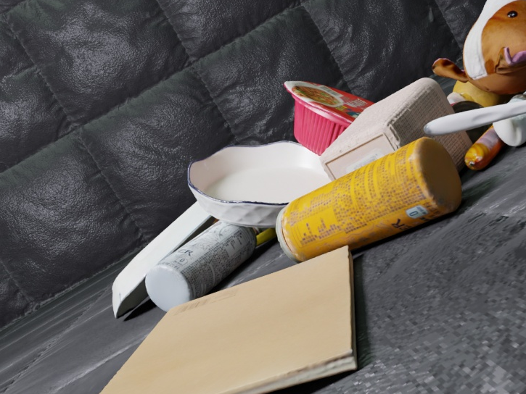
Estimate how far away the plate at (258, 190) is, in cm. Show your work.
Endpoints: (192, 191), (329, 179)
True size ≈ 17.1 cm
Size in the image = √((329 − 192)² + (191 − 179)²) = 138 px
Focal length ≈ 670 px
Distance = focal length × true size / size in the image = 670 × 17.1 / 138 = 83.0 cm
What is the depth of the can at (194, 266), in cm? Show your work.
Endpoints: (151, 300), (253, 229)
True size ≈ 14.0 cm
Size in the image = √((253 − 151)² + (300 − 229)²) = 124 px
Distance = focal length × true size / size in the image = 670 × 14.0 / 124 = 75.6 cm
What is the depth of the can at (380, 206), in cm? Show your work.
Endpoints: (282, 249), (455, 164)
True size ≈ 14.9 cm
Size in the image = √((455 − 282)² + (249 − 164)²) = 193 px
Distance = focal length × true size / size in the image = 670 × 14.9 / 193 = 51.7 cm
